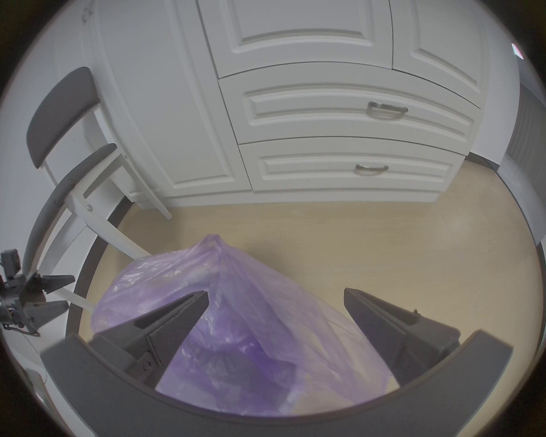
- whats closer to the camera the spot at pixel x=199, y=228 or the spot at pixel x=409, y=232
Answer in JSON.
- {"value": "spot at pixel x=409, y=232"}
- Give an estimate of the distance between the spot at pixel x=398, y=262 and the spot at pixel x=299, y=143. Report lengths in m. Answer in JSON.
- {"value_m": 0.462}
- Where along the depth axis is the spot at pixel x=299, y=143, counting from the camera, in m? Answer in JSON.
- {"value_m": 0.374}
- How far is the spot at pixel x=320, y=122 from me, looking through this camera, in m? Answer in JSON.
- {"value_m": 0.317}
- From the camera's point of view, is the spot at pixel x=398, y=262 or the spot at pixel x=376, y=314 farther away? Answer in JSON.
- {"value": "spot at pixel x=398, y=262"}
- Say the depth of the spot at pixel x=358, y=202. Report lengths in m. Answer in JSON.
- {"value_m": 0.523}
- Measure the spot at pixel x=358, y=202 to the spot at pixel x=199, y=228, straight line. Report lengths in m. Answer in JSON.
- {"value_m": 0.648}
